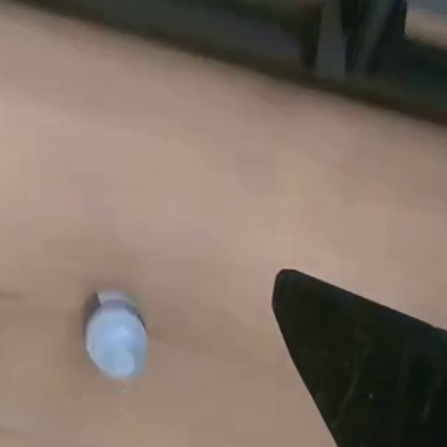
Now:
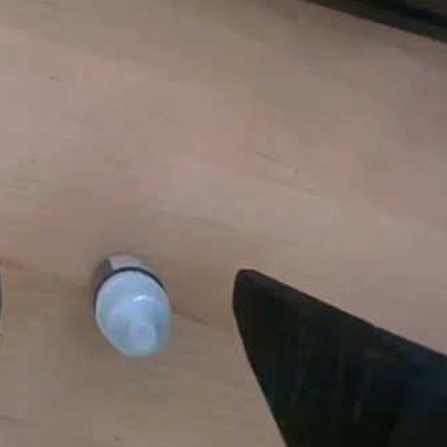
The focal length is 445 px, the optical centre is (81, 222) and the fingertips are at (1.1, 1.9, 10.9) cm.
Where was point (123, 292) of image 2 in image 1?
[108, 323]
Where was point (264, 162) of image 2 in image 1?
[227, 208]
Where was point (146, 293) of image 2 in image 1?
[127, 324]
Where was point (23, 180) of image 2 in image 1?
[20, 225]
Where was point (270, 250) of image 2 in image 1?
[235, 281]
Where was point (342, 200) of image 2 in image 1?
[293, 239]
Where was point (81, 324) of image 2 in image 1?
[74, 351]
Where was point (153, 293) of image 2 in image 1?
[132, 324]
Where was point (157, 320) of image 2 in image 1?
[136, 349]
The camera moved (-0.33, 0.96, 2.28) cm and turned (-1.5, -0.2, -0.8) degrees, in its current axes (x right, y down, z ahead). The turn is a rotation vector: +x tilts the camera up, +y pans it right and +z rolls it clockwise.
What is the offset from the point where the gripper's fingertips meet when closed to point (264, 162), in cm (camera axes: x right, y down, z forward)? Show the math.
Match in image 1: (227, 208)
Lens distortion: small
Without the rotation = (227, 208) rotated by (1.5, 0.2, 0.8) degrees = (229, 198)
Disparity in y = 198 - 162 = 36 px
Pixels from centre = 198 - 222 = -24 px
Depth = (focal length · move down - pixels from centre · move ahead) / disparity = (445 · 0.96 - (-24) · 2.28) / 36 = (427.2 - (-54.72)) / 36 = 481.92 / 36 = 13.4 cm
Right of the camera = (x - centre x) · depth / focal length = (264 - 81) · 13.4 / 445 = 5.5 cm
Down from the camera = (y - centre y) · depth / focal length = (162 - 222) · 13.4 / 445 = -1.8 cm
Offset = (right, down, depth) - fingertips = (5.5, -1.8, 13.4) - (1.1, 1.9, 10.9) = (4.4, -3.7, 2.5) cm
If I closed now, would that point be between the fingertips? no
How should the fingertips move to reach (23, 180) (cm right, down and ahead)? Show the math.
Match in image 1: (20, 225)
Lens distortion: small
Without the rotation = (20, 225) rotated by (1.5, 0.2, 0.8) degrees = (22, 213)
Disparity in y = 213 - 180 = 33 px
Pixels from centre = 213 - 222 = -9 px
Depth = (focal length · move down - pixels from centre · move ahead) / disparity = (445 · 0.96 - (-9) · 2.28) / 33 = (427.2 - (-20.52)) / 33 = 447.72 / 33 = 13.6 cm
Right of the camera = (x - centre x) · depth / focal length = (23 - 81) · 13.6 / 445 = -1.8 cm
Down from the camera = (y - centre y) · depth / focal length = (180 - 222) · 13.6 / 445 = -1.3 cm
Offset = (right, down, depth) - fingertips = (-1.8, -1.3, 13.6) - (1.1, 1.9, 10.9) = (-2.9, -3.2, 2.7) cm
If I closed now, would that point be between the fingertips? no
